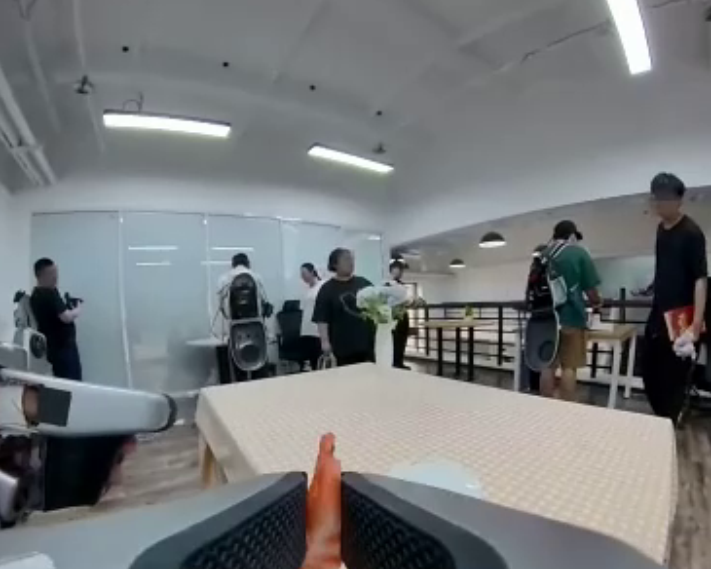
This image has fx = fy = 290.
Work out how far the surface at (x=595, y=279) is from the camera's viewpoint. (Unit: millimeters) 1869 mm
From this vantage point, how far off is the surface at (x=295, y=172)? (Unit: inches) 169.7 in
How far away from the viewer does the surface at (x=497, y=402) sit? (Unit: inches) 30.3 in
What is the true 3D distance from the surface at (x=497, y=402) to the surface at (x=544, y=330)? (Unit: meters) 1.617 m
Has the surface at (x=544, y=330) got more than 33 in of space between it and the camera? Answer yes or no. yes
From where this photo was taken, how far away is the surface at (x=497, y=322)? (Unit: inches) 149.7 in
